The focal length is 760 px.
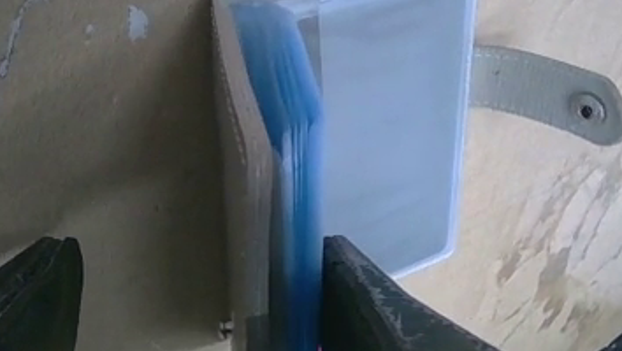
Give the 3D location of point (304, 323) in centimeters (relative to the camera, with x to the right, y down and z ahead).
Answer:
(-0.2, 2.8, 14.4)

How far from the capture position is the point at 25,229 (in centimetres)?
15.1

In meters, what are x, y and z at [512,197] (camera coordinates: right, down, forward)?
(0.076, 0.008, 0.298)

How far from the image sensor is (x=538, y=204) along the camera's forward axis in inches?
12.53

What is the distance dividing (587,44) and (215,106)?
177 millimetres

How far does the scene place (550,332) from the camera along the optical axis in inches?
15.09

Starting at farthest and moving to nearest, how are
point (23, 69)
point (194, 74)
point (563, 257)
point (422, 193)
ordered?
point (563, 257)
point (422, 193)
point (194, 74)
point (23, 69)

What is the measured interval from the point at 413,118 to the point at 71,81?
94 millimetres

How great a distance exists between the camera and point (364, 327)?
0.323ft

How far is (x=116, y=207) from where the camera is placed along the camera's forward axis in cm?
16.5

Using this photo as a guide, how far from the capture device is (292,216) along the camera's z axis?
140 mm

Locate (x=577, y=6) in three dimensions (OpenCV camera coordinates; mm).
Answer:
(94, -61, 276)

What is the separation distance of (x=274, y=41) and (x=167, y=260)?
6.4 cm

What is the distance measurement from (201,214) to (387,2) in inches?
2.70

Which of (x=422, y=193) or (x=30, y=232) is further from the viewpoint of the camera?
(x=422, y=193)

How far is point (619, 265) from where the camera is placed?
418 mm

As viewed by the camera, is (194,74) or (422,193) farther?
(422,193)

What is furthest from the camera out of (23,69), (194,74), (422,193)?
(422,193)

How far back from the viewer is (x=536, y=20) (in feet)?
0.854

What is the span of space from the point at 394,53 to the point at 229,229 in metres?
0.060

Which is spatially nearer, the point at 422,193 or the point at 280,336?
the point at 280,336

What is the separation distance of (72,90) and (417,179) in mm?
104

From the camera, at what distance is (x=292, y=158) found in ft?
0.452
